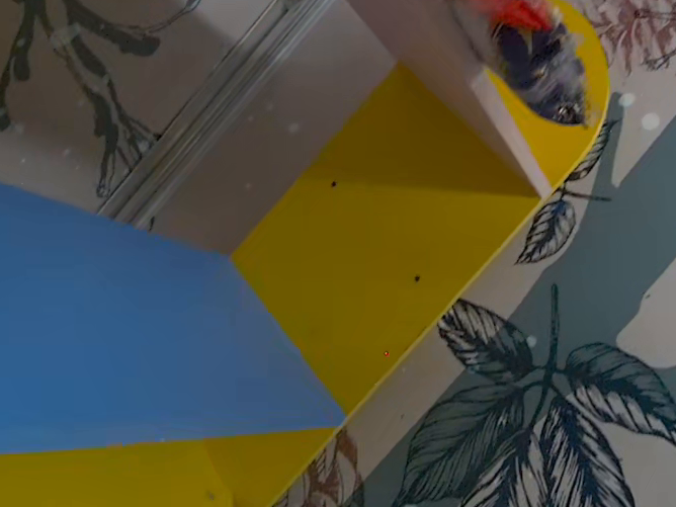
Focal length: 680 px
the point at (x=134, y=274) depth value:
52.5 centimetres.
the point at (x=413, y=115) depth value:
64.8 centimetres.
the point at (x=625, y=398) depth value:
65.0 centimetres.
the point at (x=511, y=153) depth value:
48.6 centimetres.
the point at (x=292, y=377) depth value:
61.0 centimetres.
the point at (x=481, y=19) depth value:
28.9 centimetres.
